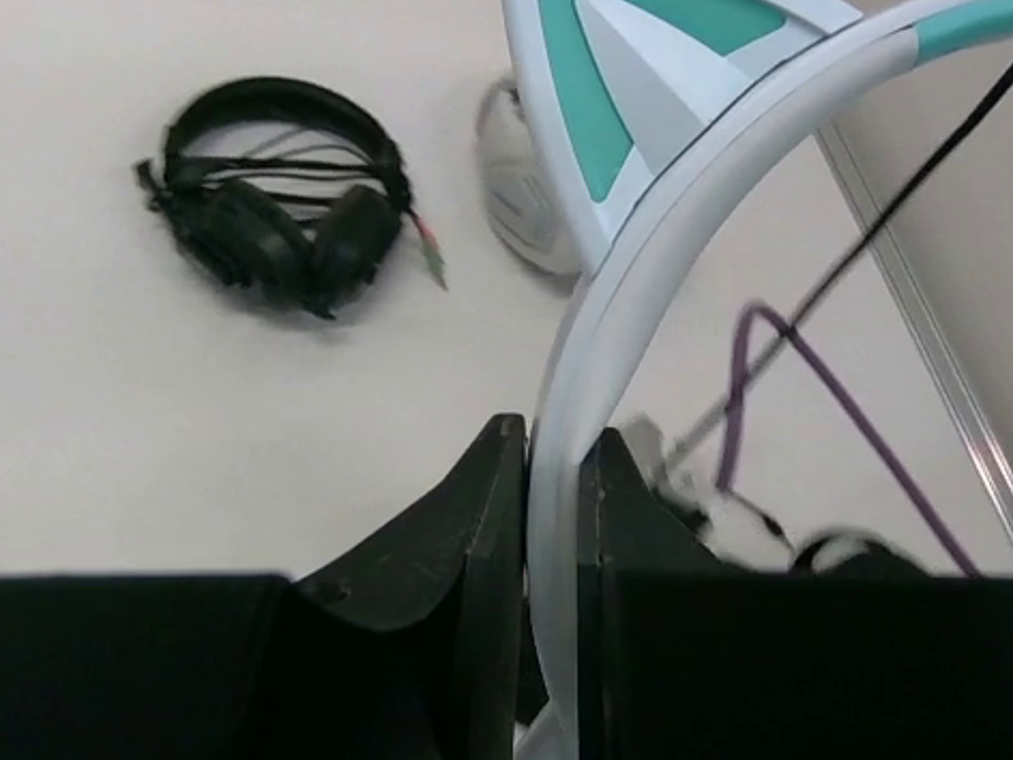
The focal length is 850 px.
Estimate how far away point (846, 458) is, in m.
0.70
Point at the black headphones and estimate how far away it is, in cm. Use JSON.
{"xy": [243, 230], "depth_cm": 50.1}
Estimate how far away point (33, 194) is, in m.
0.53
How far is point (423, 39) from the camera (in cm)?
72.4
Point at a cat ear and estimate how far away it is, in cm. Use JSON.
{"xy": [640, 24], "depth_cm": 11.9}
